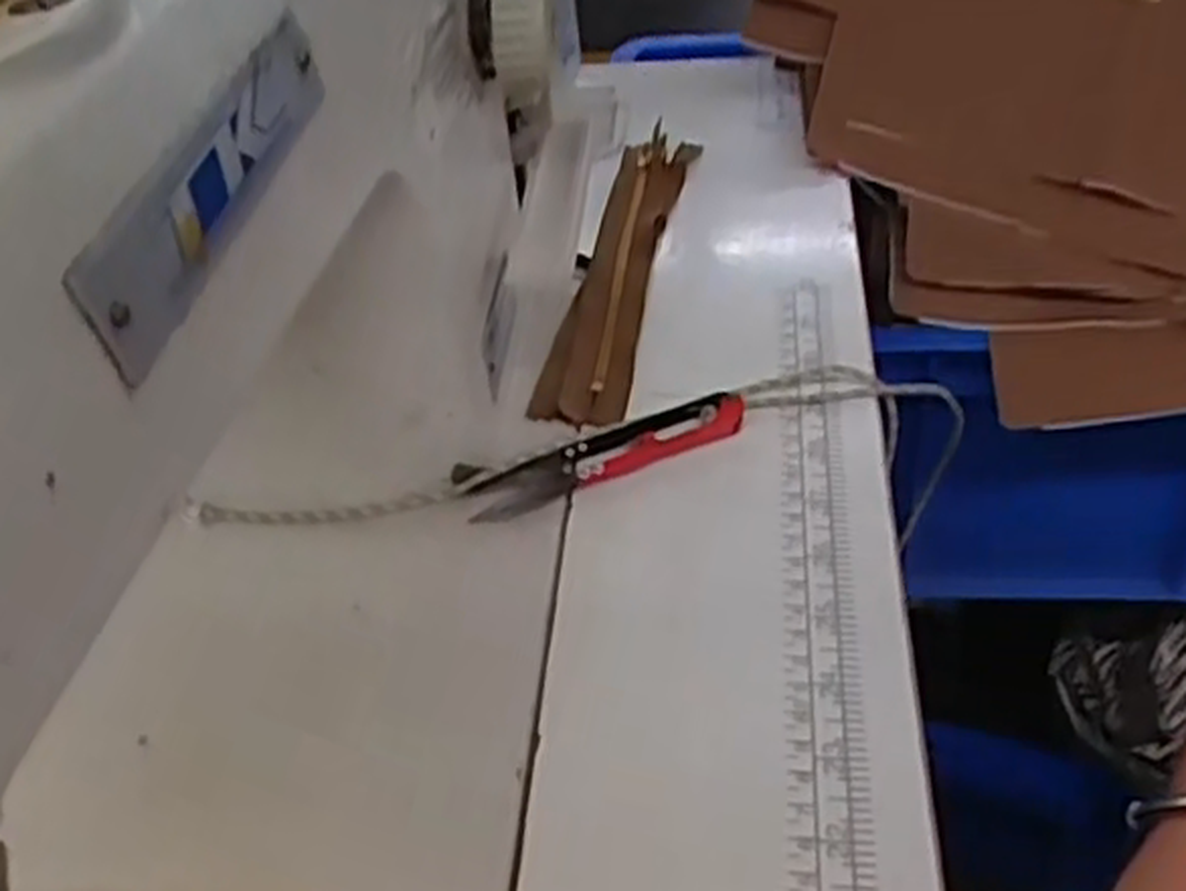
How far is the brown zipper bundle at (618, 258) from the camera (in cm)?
52.4
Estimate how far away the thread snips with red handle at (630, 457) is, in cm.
43.4
